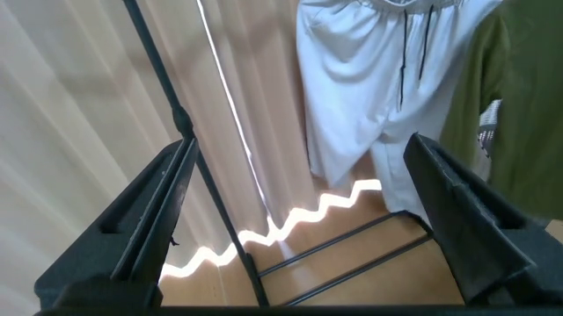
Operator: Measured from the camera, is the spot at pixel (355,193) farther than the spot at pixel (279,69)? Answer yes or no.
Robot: yes
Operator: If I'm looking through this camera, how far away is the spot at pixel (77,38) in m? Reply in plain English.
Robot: The spot at pixel (77,38) sits 0.661 m from the camera.
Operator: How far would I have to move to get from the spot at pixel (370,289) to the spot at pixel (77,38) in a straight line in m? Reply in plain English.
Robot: The straight-line distance between the spot at pixel (370,289) and the spot at pixel (77,38) is 1.213 m.
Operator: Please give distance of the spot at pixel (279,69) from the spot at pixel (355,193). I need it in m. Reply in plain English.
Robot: The Euclidean distance from the spot at pixel (279,69) to the spot at pixel (355,193) measures 0.774 m.
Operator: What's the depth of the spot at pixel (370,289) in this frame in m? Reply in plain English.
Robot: The z-distance from the camera to the spot at pixel (370,289) is 1.088 m.
